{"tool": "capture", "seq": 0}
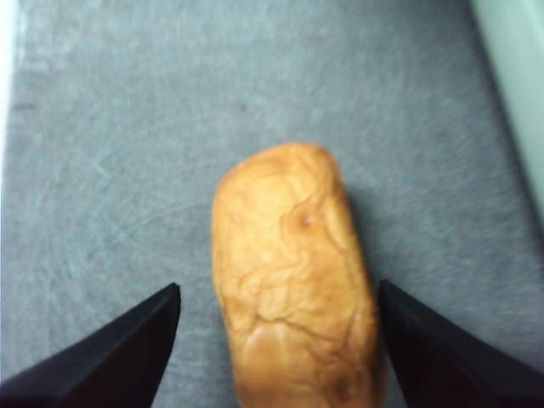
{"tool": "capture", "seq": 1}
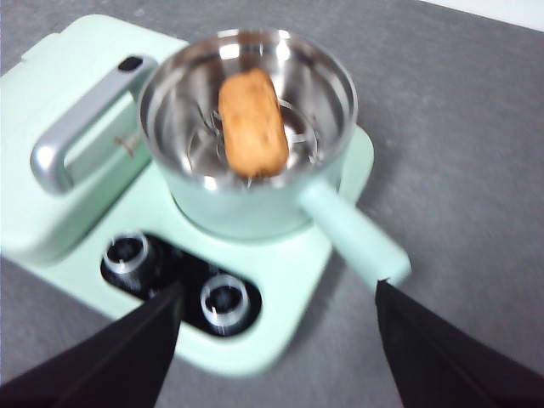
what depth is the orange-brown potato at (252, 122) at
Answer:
270 millimetres.
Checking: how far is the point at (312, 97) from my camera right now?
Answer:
Depth: 307 millimetres.
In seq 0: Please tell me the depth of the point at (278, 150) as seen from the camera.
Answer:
The point at (278, 150) sits about 126 millimetres away.
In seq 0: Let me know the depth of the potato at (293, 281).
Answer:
About 105 millimetres.
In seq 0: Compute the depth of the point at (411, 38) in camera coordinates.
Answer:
The point at (411, 38) sits about 184 millimetres away.
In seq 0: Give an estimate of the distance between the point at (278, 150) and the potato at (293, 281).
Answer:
About 44 millimetres.
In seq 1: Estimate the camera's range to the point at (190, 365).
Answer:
It's roughly 316 millimetres from the lens.
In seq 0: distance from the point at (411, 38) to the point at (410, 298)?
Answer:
133 millimetres or so.
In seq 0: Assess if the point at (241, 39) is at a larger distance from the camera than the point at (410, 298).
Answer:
Yes.
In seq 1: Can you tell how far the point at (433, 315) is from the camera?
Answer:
97 millimetres from the camera.
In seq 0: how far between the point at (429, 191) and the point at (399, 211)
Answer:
16 millimetres or so.
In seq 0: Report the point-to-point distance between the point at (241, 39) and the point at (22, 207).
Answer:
123 millimetres or so.
